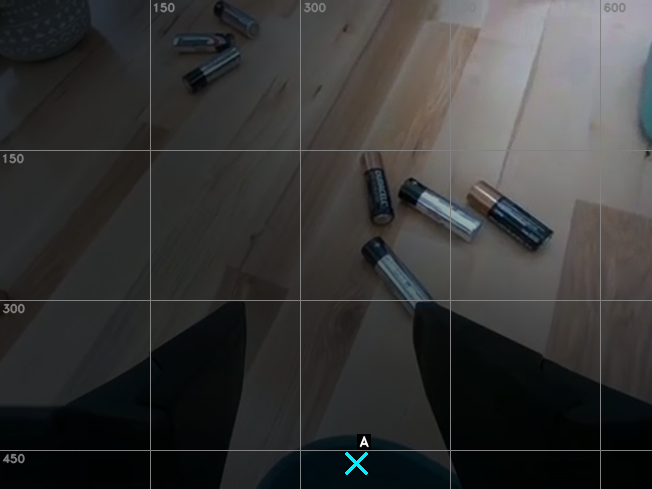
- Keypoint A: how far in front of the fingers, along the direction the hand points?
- around 0.4 in
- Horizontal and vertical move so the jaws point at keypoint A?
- right: 0.4 in and down: 2.1 in
